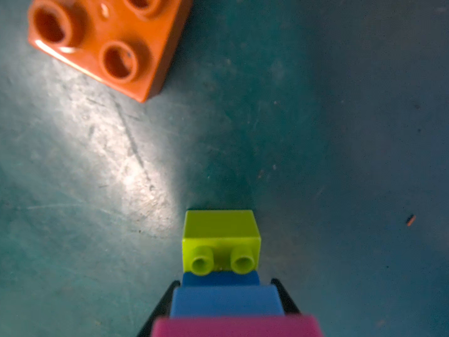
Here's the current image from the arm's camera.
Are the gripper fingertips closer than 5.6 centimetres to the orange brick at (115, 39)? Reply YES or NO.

NO

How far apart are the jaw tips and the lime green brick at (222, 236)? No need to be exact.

~3 centimetres

